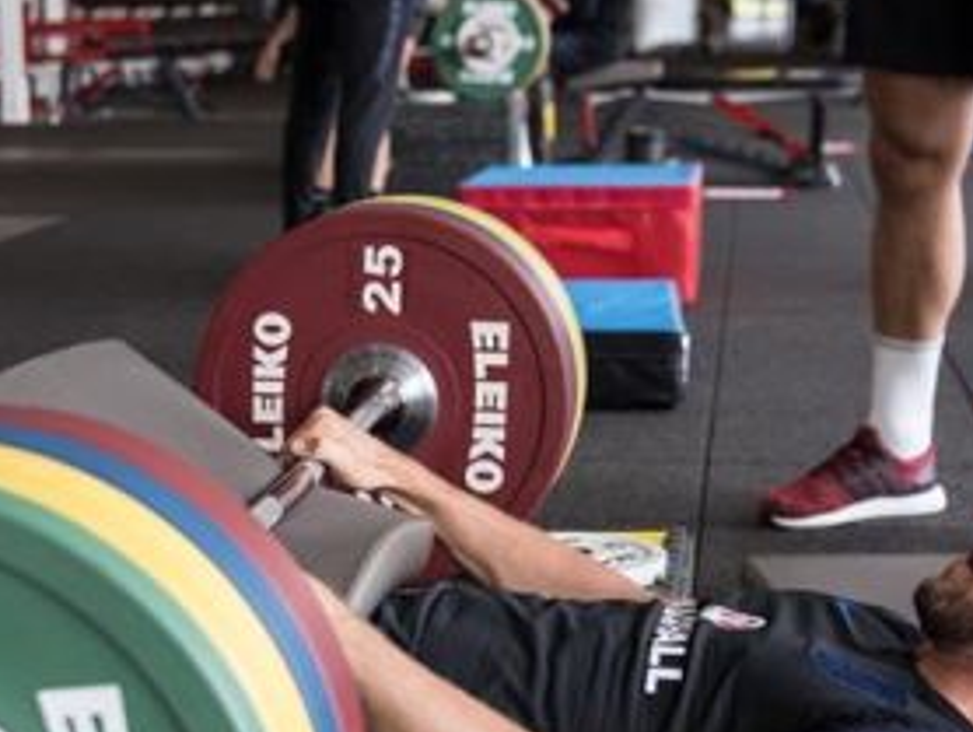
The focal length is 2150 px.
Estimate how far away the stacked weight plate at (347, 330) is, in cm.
195.5
